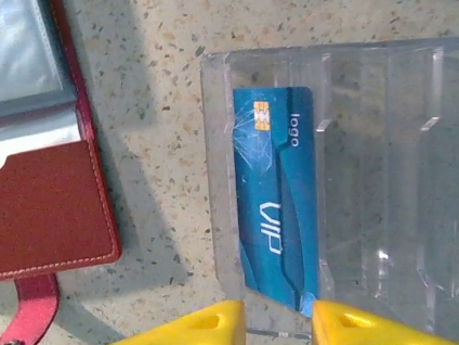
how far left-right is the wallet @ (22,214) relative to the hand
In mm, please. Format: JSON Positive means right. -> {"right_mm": -118}
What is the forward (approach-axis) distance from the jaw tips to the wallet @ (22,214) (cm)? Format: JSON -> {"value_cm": 9.7}
